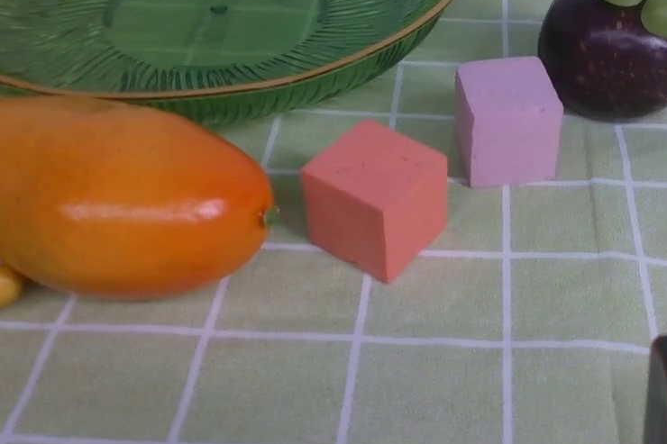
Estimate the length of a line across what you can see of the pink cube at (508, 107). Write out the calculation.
Real size ≈ 4.8 cm
Edges: (505, 59), (514, 184)
Apparent size = √((514 − 505)² + (184 − 59)²) = 125 px
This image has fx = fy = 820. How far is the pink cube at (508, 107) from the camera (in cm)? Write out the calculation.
Depth = focal length × real size ÷ apparent size = 820 × 4.8 ÷ 125 = 31.5 cm
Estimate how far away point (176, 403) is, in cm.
24.5
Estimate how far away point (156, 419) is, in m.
0.241
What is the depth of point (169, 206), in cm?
23.6
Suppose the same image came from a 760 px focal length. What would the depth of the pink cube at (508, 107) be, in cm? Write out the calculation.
Depth = focal length × real size ÷ apparent size = 760 × 4.8 ÷ 125 = 29.2 cm
